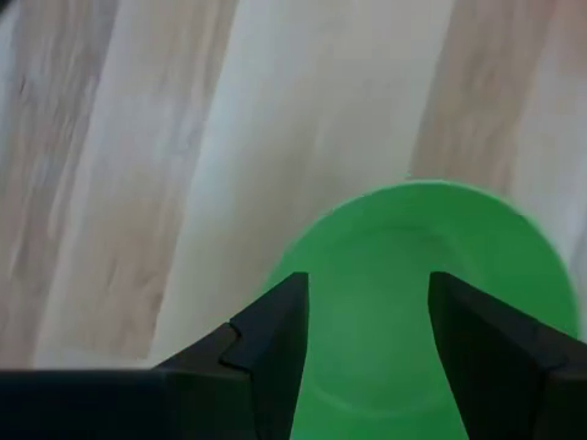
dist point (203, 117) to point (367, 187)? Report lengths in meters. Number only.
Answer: 0.074
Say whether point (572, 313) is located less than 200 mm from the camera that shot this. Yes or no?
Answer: yes
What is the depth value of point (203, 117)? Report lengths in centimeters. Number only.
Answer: 16.6
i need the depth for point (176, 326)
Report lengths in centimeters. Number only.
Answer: 17.2
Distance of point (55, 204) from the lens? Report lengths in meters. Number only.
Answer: 0.166
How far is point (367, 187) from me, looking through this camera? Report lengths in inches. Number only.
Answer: 6.7
